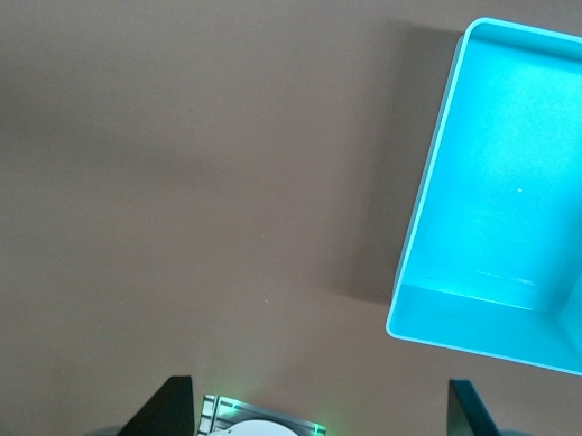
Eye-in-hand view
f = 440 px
Measured at the fingertips, my distance to the turquoise bin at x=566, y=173 is forty-three centimetres.
